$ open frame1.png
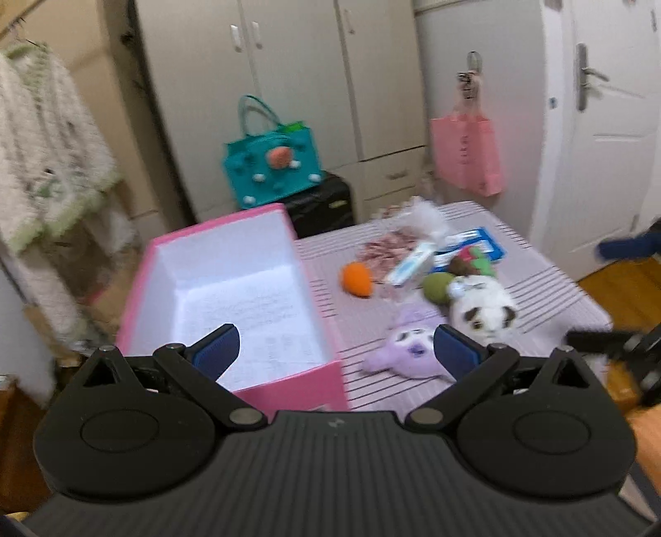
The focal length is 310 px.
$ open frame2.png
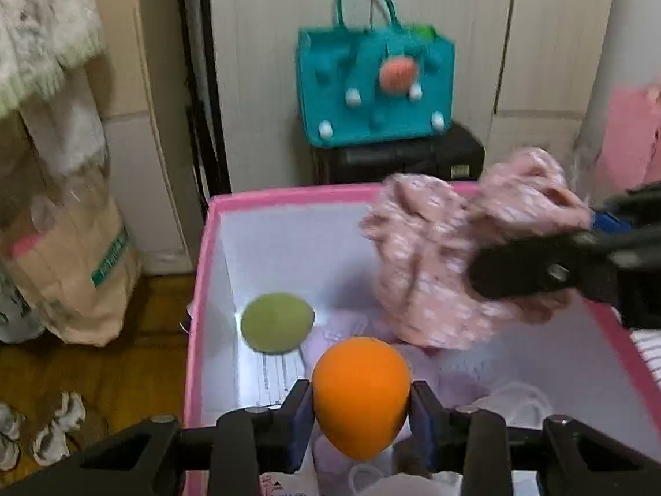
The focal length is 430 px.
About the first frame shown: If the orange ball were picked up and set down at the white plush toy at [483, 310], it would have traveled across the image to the right.
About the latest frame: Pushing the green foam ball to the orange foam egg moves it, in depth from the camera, closer
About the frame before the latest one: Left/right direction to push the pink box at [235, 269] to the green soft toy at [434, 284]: right.
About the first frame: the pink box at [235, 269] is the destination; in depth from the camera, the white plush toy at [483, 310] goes farther
